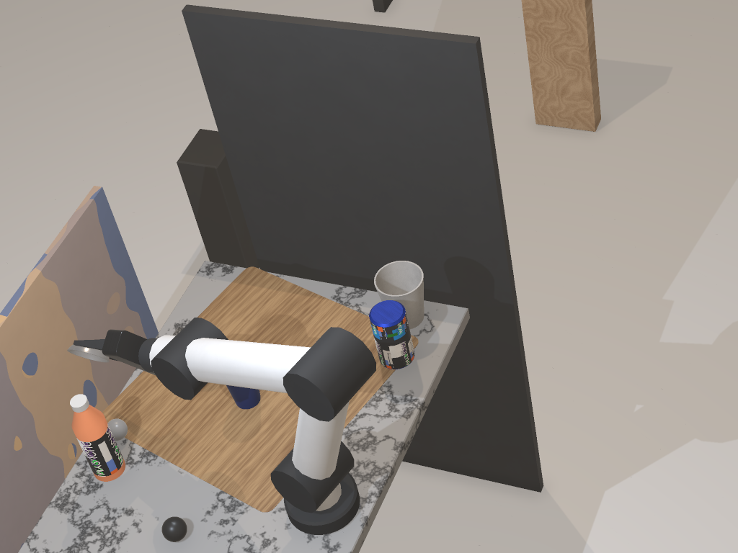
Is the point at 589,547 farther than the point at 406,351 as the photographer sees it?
Yes

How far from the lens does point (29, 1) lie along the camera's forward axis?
541.2cm

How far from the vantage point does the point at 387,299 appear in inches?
110.83

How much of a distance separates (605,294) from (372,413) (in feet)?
4.508

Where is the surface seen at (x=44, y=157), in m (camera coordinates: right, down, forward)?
(-1.003, -0.368, 4.768)

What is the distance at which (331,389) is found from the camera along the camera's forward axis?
2230 mm

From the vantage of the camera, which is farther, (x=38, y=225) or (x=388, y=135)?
(x=38, y=225)

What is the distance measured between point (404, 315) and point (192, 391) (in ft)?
1.360

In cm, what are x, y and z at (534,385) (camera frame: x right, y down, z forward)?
(40.7, 26.9, 379.7)

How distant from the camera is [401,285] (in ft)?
9.493

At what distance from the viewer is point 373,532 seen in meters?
3.566

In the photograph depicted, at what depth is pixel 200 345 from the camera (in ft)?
8.357

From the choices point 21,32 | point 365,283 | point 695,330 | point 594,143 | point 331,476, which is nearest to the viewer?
point 331,476

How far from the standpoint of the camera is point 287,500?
2566 millimetres

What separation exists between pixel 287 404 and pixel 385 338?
22.1cm

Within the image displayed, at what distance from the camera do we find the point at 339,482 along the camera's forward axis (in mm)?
2553

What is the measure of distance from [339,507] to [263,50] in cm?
87.8
